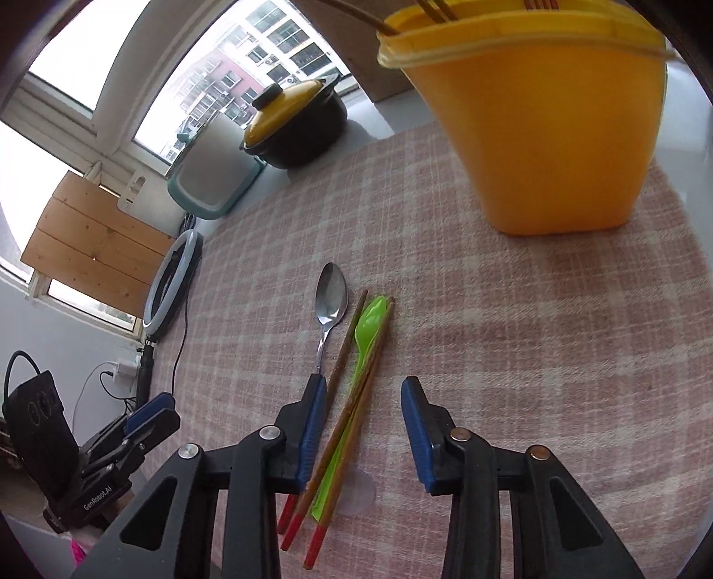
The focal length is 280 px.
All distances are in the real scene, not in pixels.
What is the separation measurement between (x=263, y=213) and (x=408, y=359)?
0.309 meters

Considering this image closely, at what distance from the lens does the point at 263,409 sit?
23.3 centimetres

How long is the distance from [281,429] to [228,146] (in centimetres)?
49.8

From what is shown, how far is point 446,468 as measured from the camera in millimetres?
66

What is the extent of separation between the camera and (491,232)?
0.171 m

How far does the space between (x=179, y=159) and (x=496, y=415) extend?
1.788 ft

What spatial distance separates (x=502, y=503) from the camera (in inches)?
4.29

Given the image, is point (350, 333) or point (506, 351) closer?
point (506, 351)

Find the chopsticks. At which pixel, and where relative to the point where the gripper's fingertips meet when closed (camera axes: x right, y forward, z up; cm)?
(351,401), offset (-0.6, 4.8, -2.5)

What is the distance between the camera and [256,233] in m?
0.354

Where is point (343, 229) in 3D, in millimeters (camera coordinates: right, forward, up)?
(-15, 255, 77)

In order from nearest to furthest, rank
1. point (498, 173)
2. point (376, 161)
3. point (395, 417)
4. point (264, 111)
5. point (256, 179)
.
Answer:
point (498, 173) → point (395, 417) → point (376, 161) → point (264, 111) → point (256, 179)

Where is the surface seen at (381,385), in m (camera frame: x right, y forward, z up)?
(0.015, 0.180, -0.050)

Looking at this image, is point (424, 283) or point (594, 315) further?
point (424, 283)

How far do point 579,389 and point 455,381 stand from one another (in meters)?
0.077

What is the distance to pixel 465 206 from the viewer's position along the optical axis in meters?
0.189

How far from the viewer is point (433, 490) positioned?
0.206 feet

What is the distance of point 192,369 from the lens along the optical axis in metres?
0.341
